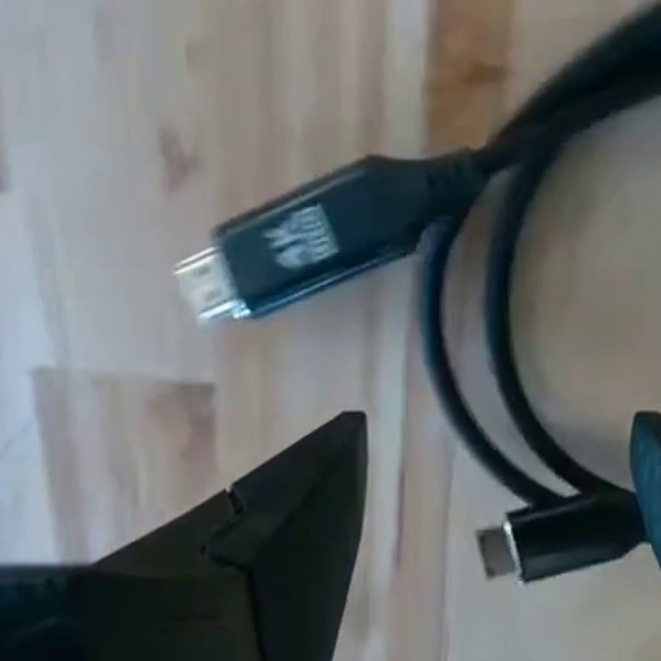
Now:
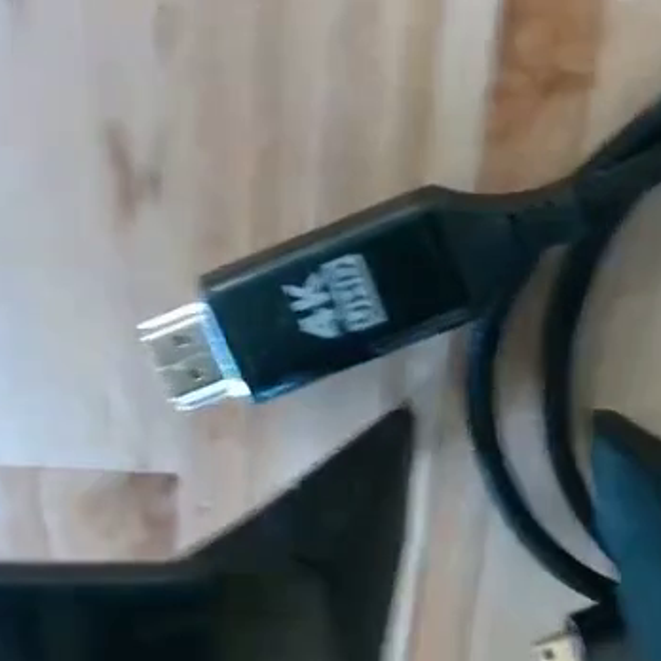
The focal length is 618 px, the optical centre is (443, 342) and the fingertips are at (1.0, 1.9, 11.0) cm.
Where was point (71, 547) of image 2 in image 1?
[141, 437]
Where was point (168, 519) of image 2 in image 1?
[208, 418]
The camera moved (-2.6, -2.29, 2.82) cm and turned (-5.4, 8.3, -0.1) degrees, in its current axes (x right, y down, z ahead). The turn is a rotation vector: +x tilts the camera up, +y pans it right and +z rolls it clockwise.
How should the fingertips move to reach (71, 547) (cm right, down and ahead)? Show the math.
In image 1: (141, 437)
Lens distortion: small
With the camera's turn undone = (141, 437) rotated by (5.4, -8.3, 0.1) degrees = (25, 383)
Disparity in y = 383 - 547 = -164 px
Pixels from centre = 383 - 342 = 41 px
Depth = (focal length · move down - pixels from centre · move ahead) / disparity = (618 · (-2.29) - 41 · 2.82) / (-164) = (-1415.22 - 115.62) / (-164) = -1530.84 / (-164) = 9.3 cm
Right of the camera = (x - centre x) · depth / focal length = (71 - 443) · 9.3 / 618 = -5.6 cm
Down from the camera = (y - centre y) · depth / focal length = (547 - 342) · 9.3 / 618 = 3.1 cm
Offset = (right, down, depth) - fingertips = (-5.6, 3.1, 9.3) - (1.0, 1.9, 11.0) = (-6.6, 1.2, -1.7) cm
If I closed now, would that point be between the fingertips? no
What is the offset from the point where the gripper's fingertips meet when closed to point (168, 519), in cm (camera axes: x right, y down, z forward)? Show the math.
In image 1: (208, 418)
Lens distortion: small
With the camera's turn undone = (208, 418) rotated by (5.4, -8.3, 0.1) degrees = (101, 362)
Disparity in y = 362 - 519 = -157 px
Pixels from centre = 362 - 342 = 20 px
Depth = (focal length · move down - pixels from centre · move ahead) / disparity = (618 · (-2.29) - 20 · 2.82) / (-157) = (-1415.22 - 56.4) / (-157) = -1471.62 / (-157) = 9.4 cm
Right of the camera = (x - centre x) · depth / focal length = (168 - 443) · 9.4 / 618 = -4.2 cm
Down from the camera = (y - centre y) · depth / focal length = (519 - 342) · 9.4 / 618 = 2.7 cm
Offset = (right, down, depth) - fingertips = (-4.2, 2.7, 9.4) - (1.0, 1.9, 11.0) = (-5.2, 0.8, -1.6) cm
If I closed now, would that point be between the fingertips? no
